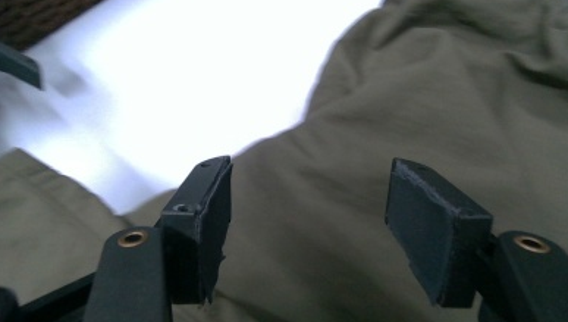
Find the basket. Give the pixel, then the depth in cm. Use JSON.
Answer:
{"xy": [33, 2], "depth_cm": 30.2}

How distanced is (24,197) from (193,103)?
5.13 inches

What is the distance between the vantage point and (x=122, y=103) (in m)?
0.26

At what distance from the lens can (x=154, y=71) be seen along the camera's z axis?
275mm

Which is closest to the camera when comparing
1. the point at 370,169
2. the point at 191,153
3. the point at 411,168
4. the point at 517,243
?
the point at 517,243

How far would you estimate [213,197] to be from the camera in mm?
81

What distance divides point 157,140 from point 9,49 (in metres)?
0.13

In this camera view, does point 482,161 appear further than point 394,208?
Yes

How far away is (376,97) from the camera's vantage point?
0.20m

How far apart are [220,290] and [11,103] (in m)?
0.28

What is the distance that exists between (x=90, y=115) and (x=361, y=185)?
0.23 meters

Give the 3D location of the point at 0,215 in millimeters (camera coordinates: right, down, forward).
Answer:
(-188, 36, 207)

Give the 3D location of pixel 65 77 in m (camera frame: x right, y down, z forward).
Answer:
(-0.207, -0.079, 0.295)

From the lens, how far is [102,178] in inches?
8.87

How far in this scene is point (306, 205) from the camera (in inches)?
7.02

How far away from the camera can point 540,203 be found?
0.17 metres

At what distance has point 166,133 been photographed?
23.6 centimetres

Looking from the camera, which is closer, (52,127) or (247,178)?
(247,178)
